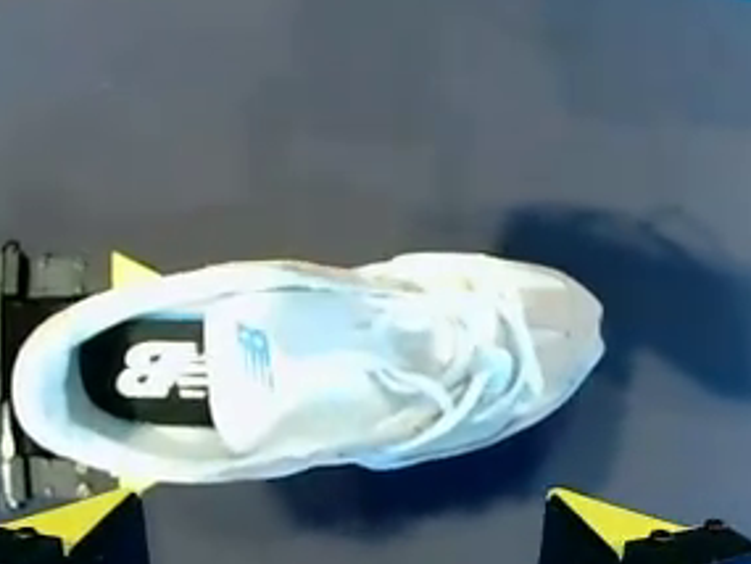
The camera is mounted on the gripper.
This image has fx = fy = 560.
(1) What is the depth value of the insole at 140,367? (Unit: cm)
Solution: 25.5 cm.
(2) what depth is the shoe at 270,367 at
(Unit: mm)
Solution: 214 mm.
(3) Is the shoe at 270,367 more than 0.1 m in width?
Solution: Nope.
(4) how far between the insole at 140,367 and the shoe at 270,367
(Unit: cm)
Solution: 8.1 cm.
